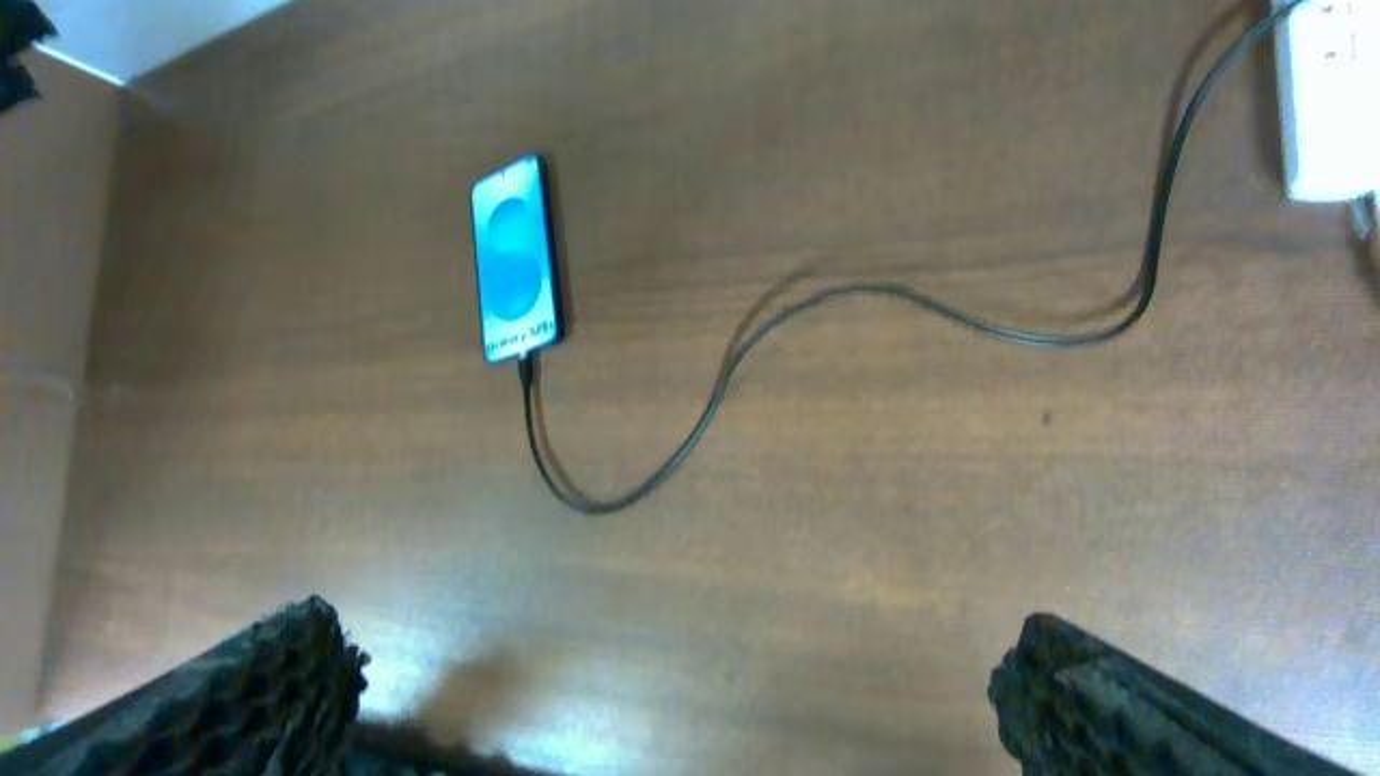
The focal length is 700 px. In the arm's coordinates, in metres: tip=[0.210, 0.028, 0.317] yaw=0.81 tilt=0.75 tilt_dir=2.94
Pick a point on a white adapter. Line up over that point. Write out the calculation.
White adapter: at (1320, 104)
Spot straight below the gripper: (952, 550)
Offset right in the image ≈ 0.175 m
Offset up in the image ≈ 0.204 m
Image right, in the arm's axes = (cos(yaw), sin(yaw)) = (cos(0.81), sin(0.81)) = (0.689, 0.724)
Image up, in the arm's axes = (-sin(yaw), cos(yaw)) = (-0.724, 0.689)
Move = offset right × image right + offset up × image up = 0.175 × (0.689, 0.724) + 0.204 × (-0.724, 0.689) = (-0.027, 0.267) m
New position = tip + move = (0.210, 0.028) + (-0.027, 0.267) = (0.183, 0.295) m
Distance to move = √((-0.027)² + 0.267²) = 0.268 m
Lined up before moving (within 0.02 m)? 0.268 ≥ 0.02, so no
